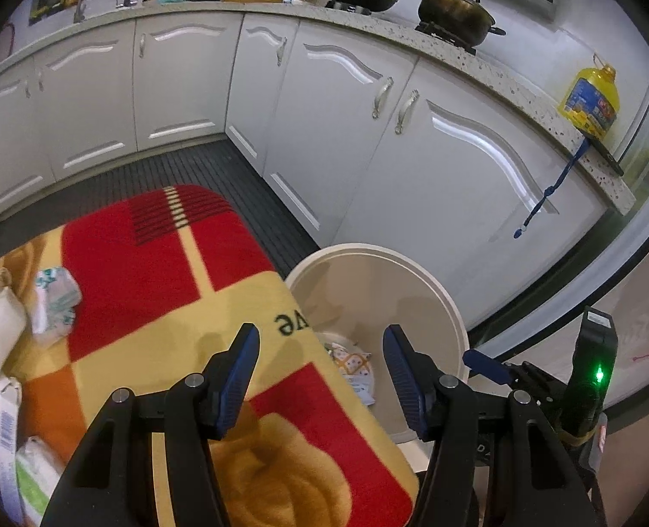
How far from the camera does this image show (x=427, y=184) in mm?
502

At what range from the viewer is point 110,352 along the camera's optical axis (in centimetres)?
13.6

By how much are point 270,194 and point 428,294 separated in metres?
0.84

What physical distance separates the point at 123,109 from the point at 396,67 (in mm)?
1085

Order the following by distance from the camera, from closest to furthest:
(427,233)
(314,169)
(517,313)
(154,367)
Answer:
(154,367) < (517,313) < (427,233) < (314,169)

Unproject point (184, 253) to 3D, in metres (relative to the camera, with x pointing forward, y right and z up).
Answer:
(0.206, -0.121, 0.009)

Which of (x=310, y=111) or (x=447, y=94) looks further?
(x=310, y=111)

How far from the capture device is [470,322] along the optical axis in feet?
1.73

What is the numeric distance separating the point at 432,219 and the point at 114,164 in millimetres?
1341

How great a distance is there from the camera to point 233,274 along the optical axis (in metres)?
0.21

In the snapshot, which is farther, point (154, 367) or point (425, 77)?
point (425, 77)

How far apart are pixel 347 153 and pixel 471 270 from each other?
415 millimetres

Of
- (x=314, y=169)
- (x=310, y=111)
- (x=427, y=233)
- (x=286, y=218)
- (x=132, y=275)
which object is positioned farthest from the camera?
(x=286, y=218)

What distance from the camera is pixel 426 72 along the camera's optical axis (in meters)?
0.39

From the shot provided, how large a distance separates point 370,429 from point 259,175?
3.703ft

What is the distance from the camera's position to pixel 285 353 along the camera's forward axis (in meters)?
0.18

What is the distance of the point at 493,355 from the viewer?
0.38 m

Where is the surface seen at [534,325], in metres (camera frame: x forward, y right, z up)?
(0.324, 0.343, -0.100)

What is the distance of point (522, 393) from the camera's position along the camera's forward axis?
62mm

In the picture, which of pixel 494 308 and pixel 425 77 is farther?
pixel 494 308

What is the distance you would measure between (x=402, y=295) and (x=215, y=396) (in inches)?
14.87

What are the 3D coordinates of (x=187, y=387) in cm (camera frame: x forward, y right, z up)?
(7.0, -4.4, -4.0)

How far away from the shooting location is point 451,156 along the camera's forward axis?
0.43 meters
